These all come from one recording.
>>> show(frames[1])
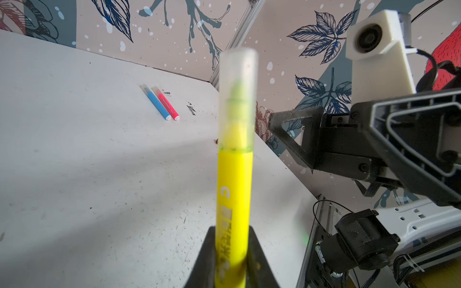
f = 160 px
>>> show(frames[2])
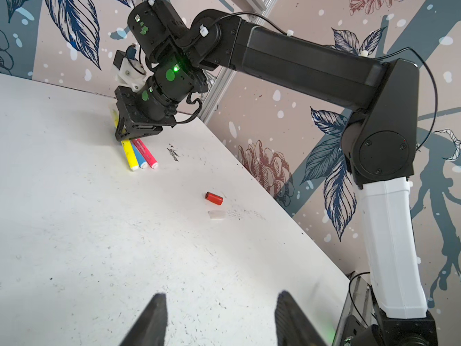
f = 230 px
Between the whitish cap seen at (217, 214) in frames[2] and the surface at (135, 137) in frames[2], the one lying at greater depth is the whitish cap seen at (217, 214) in frames[2].
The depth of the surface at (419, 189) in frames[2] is 60 centimetres.
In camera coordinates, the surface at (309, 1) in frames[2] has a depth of 71 centimetres.
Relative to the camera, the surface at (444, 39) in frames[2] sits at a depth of 55 centimetres.
